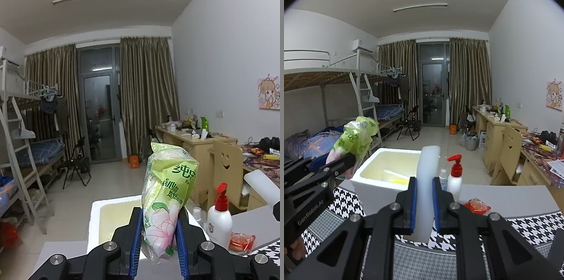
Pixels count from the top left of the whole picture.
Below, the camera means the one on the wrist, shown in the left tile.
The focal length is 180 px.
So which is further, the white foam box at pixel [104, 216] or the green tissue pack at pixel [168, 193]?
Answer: the white foam box
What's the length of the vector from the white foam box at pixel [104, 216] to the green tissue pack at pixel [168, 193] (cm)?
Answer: approx. 26 cm
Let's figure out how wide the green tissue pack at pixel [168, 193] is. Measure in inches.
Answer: approx. 1 in
